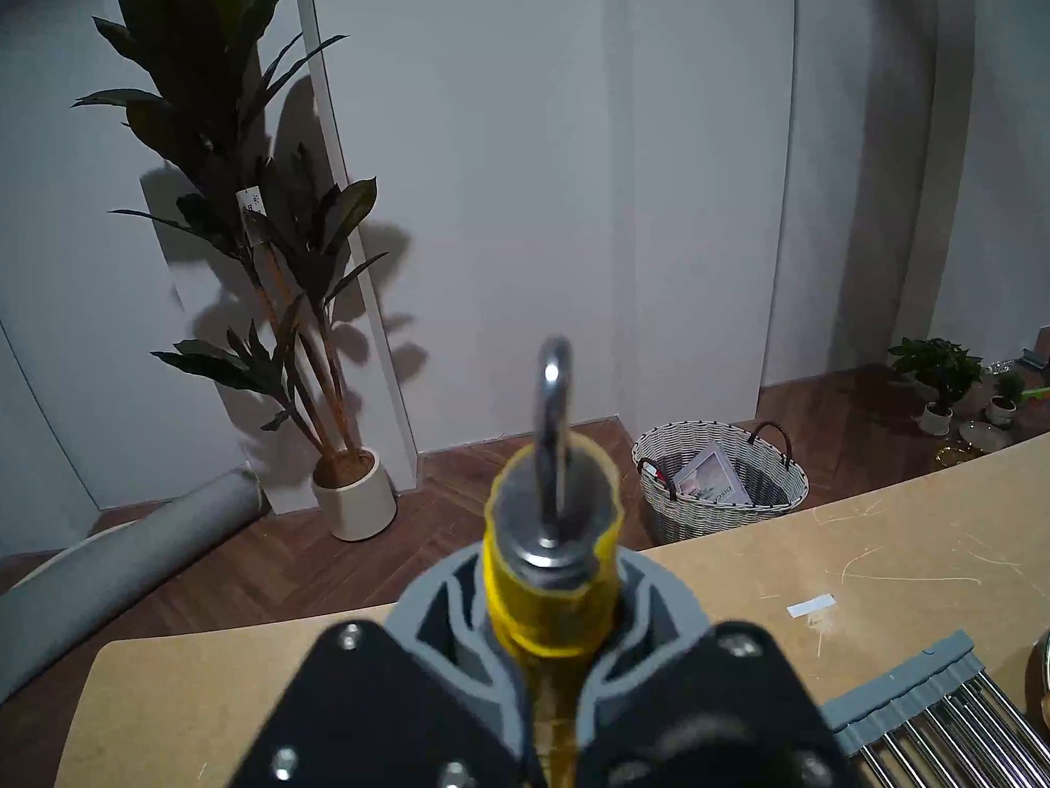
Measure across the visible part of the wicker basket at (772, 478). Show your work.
Physical span ≈ 37.5 cm
Opposite edges: (642, 489), (791, 453)
Apparent span = √((791 - 642)² + (489 - 453)²) = 153 px
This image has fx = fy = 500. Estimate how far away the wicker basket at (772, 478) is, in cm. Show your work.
Distance = focal length · physical span / apparent span = 500 · 37.5 / 153 = 122.5 cm
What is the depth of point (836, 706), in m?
0.259
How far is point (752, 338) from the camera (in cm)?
175.3
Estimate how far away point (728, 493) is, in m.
1.201
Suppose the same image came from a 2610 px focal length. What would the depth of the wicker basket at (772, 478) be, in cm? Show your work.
Distance = focal length · physical span / apparent span = 2610 · 37.5 / 153 = 639.7 cm
